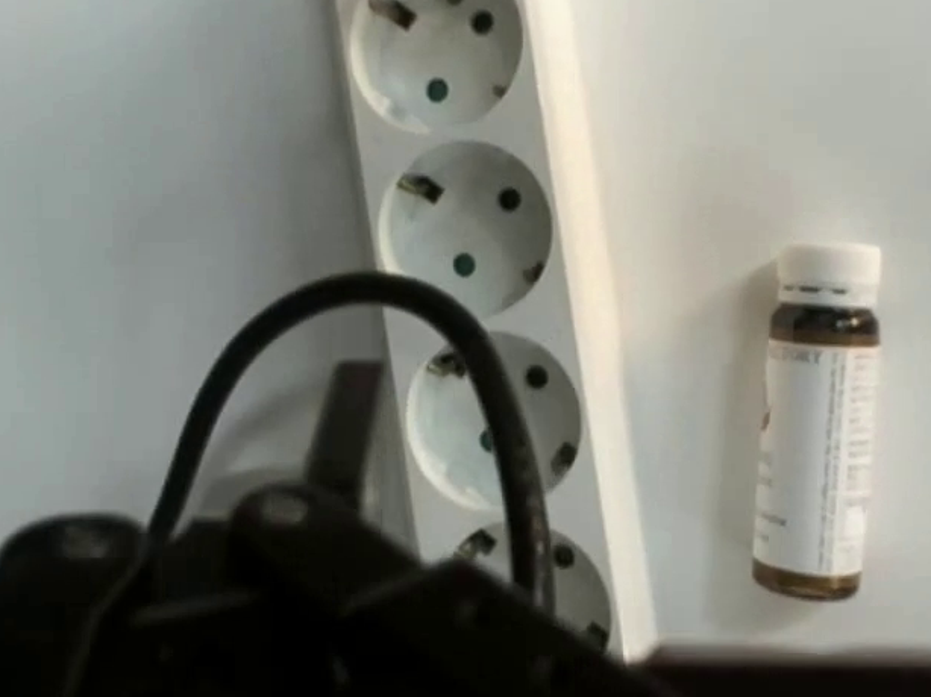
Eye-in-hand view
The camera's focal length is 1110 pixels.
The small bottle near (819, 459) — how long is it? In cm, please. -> Physically, the small bottle near (819, 459) is about 7.9 centimetres in length.
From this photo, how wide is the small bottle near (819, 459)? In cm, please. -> The small bottle near (819, 459) measures 2.5 centimetres across.
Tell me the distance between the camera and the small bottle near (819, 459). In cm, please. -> As far as I can tell, the small bottle near (819, 459) is 24.6 centimetres from the camera.
